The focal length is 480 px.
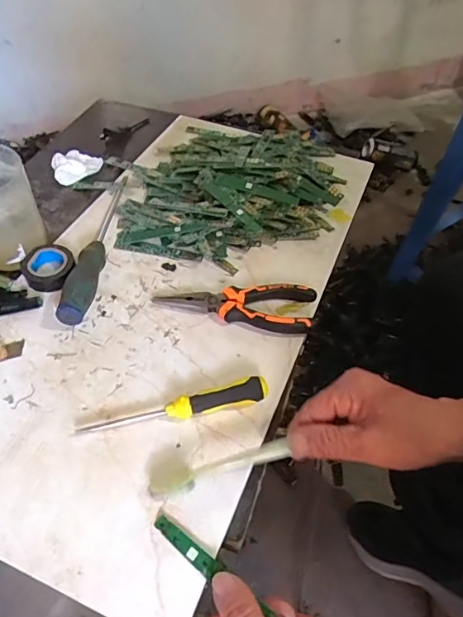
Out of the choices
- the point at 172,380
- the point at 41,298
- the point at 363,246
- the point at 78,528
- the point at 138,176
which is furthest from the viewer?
the point at 363,246

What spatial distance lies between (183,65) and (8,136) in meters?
0.49

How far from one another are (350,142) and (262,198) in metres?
0.78

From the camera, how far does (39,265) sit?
1.683 ft

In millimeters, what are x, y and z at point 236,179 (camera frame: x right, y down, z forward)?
(5, -151, 566)

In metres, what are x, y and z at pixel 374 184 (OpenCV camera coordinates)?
(0.348, -0.301, 1.169)

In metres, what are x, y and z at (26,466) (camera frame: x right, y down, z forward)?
(-0.159, 0.122, 0.373)

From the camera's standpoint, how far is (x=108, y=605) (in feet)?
1.03

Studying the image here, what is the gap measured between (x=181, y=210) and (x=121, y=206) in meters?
0.08

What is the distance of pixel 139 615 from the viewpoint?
1.020 feet

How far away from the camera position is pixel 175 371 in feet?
1.44

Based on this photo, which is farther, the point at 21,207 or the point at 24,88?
the point at 24,88

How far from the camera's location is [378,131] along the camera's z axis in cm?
117.0

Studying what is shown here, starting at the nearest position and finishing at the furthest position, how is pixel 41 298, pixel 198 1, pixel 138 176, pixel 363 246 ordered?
pixel 41 298
pixel 138 176
pixel 363 246
pixel 198 1

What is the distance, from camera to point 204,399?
40.4cm

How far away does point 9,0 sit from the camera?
106.8 centimetres

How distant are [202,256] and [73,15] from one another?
35.57 inches

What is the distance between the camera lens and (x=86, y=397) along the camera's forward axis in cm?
41.5

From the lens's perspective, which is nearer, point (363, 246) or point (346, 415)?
point (346, 415)

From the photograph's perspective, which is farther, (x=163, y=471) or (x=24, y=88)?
(x=24, y=88)

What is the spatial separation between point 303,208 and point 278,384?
0.23 meters

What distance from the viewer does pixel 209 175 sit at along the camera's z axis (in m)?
0.57

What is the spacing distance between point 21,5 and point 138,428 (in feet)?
3.60
